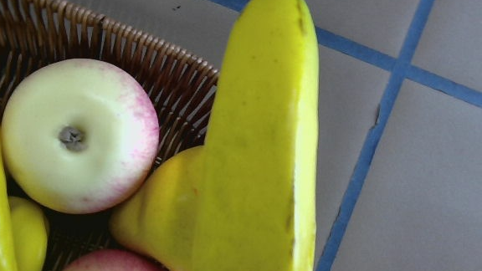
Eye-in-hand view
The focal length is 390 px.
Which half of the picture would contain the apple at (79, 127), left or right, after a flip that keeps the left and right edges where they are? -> Left
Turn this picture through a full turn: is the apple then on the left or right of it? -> Left
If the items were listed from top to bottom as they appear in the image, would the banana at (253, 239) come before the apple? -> No
